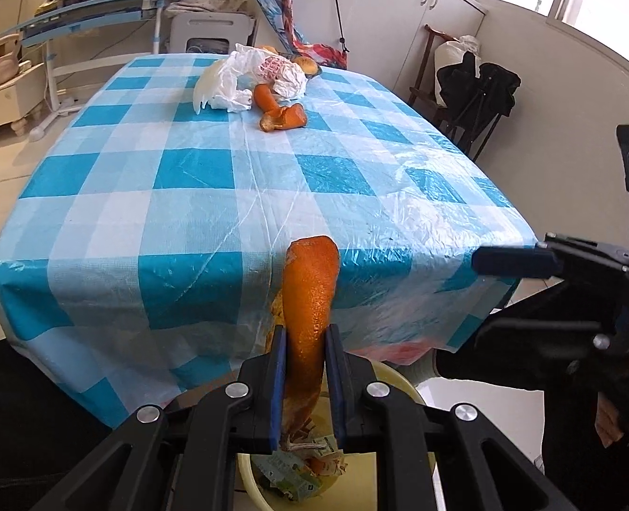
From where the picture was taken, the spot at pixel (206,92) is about 8.8 in away.
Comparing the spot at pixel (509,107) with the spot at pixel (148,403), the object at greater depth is the spot at pixel (509,107).
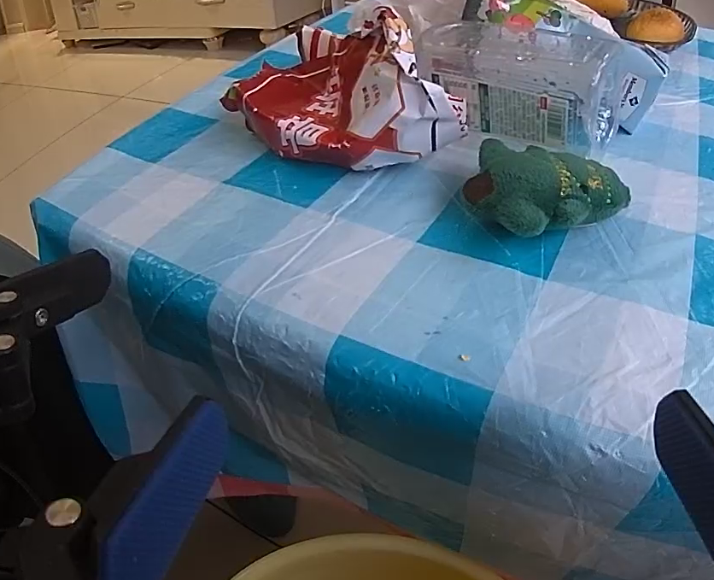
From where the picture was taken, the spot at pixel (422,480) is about 7.4 in away.
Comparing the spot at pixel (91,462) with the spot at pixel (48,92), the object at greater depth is the spot at pixel (48,92).
